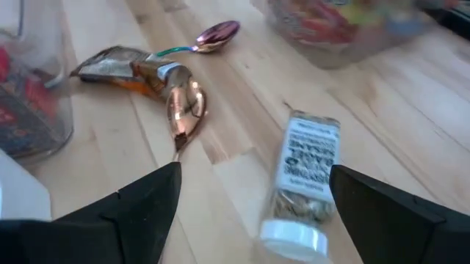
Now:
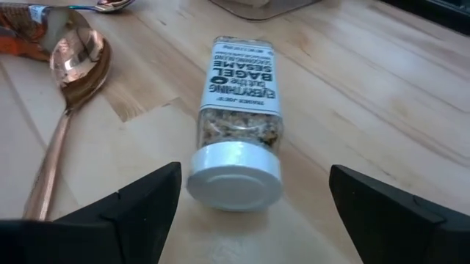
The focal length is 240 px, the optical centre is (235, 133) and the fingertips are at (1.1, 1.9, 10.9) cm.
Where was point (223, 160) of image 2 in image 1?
[288, 237]
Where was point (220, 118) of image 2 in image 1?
[289, 197]
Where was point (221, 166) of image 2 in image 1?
[286, 240]
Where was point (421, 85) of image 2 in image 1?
out of view
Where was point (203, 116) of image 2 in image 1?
[277, 191]
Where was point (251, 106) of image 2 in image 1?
[313, 191]
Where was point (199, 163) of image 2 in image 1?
[270, 231]
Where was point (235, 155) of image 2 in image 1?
[296, 234]
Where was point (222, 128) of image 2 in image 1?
[289, 205]
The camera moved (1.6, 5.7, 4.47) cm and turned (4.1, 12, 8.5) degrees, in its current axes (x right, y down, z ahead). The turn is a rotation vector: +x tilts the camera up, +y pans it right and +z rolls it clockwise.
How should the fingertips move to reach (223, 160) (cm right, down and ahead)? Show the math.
In image 1: (288, 237)
Lens distortion: small
Without the rotation = (288, 237) rotated by (-4.1, -12, -8.5) degrees = (254, 249)
Shift in y = 249 − 160 = 89 px
Pixels from centre = 249 − 133 = 116 px
Depth = (focal length × move down − pixels from centre × move ahead) ÷ shift = (240 × 5.7 − 116 × 4.47) ÷ 89 = (1368 − 518.52) ÷ 89 = 849.48 ÷ 89 = 9.5 cm
Right of the camera = (x − centre x) × depth ÷ focal length = (223 − 235) × 9.5 ÷ 240 = -0.5 cm
Down from the camera = (y − centre y) × depth ÷ focal length = (160 − 133) × 9.5 ÷ 240 = 1.1 cm
From the fingertips = (right, down, depth) − fingertips = (-0.5, 1.1, 9.5) − (1.1, 1.9, 10.9) = (-1.6, -0.8, -1.4) cm
Between the fingers? maybe
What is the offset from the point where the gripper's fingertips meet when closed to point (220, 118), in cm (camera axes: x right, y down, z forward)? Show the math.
In image 1: (289, 197)
Lens distortion: small
Without the rotation = (289, 197) rotated by (-4.1, -12, -8.5) degrees = (249, 209)
Shift in y = 209 − 118 = 91 px
Pixels from centre = 209 − 133 = 76 px
Depth = (focal length × move down − pixels from centre × move ahead) ÷ shift = (240 × 5.7 − 76 × 4.47) ÷ 91 = (1368 − 339.72) ÷ 91 = 1028.28 ÷ 91 = 11.3 cm
Right of the camera = (x − centre x) × depth ÷ focal length = (220 − 235) × 11.3 ÷ 240 = -0.7 cm
Down from the camera = (y − centre y) × depth ÷ focal length = (118 − 133) × 11.3 ÷ 240 = -0.7 cm
From the fingertips = (right, down, depth) − fingertips = (-0.7, -0.7, 11.3) − (1.1, 1.9, 10.9) = (-1.8, -2.6, 0.4) cm
Between the fingers? no
